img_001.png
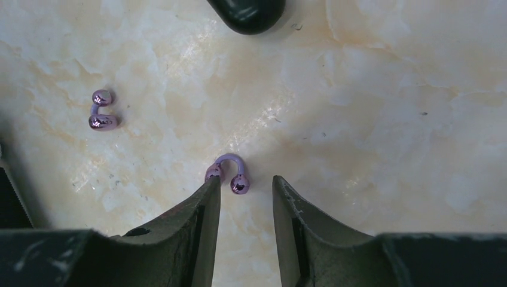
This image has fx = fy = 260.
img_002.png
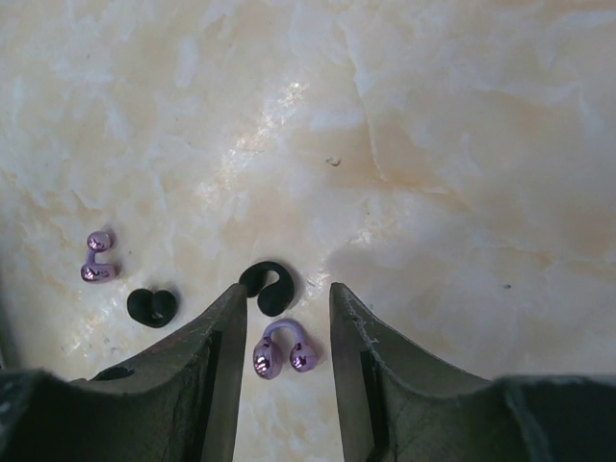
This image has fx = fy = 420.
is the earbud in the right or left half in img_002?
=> left
